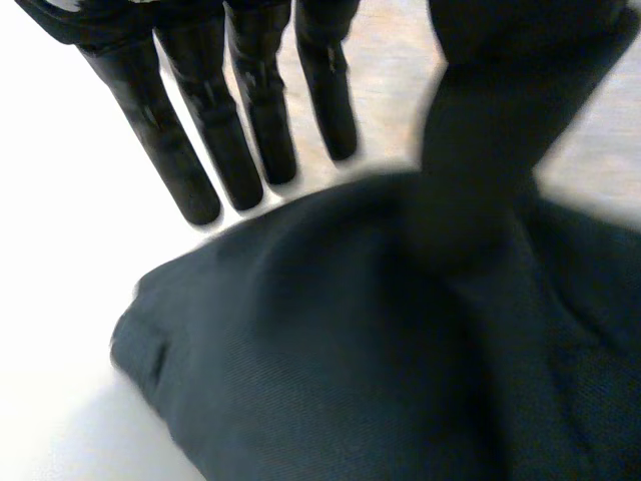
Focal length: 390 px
Input: Can you estimate how far the spot at 581,188 is from the spot at 54,135 in millimetres? A rough figure will do.
Output: 583
Input: Say the depth of the spot at 581,188. [millimetres] A rough figure will do.
Output: 419
Input: What depth would a depth sensor at the camera report for the spot at 70,180 in millimetres? A rough figure will do.
Output: 415
Input: At what distance from the camera does the spot at 87,234 appear in millimetres? A rough figure will do.
Output: 390
